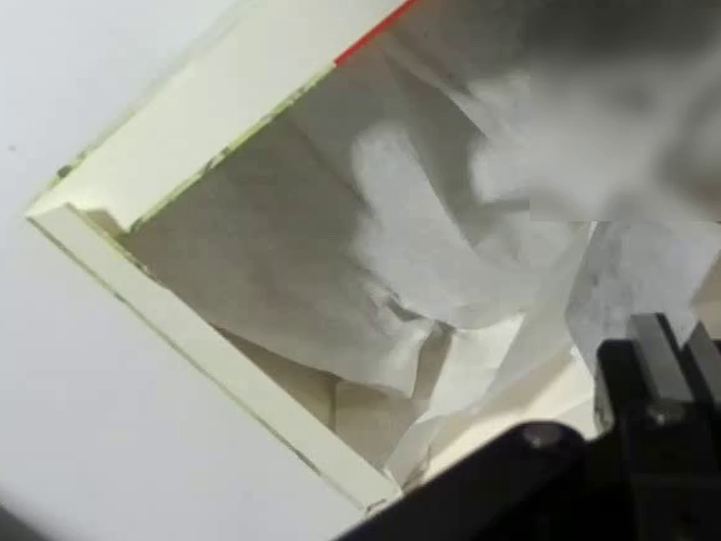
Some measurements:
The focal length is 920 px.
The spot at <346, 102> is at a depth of 24 cm.
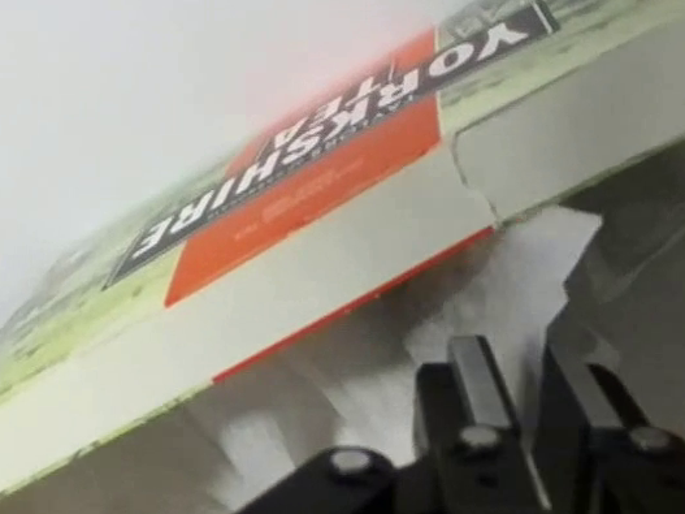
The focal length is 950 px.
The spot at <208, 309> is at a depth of 20 cm.
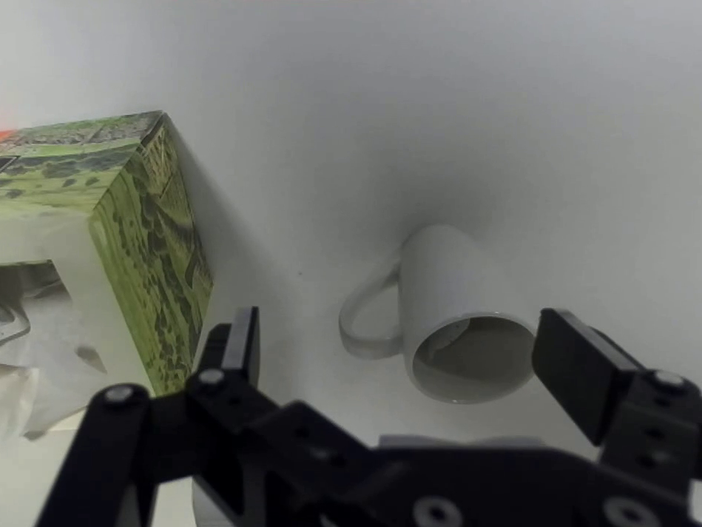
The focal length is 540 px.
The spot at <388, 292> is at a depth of 34 cm.
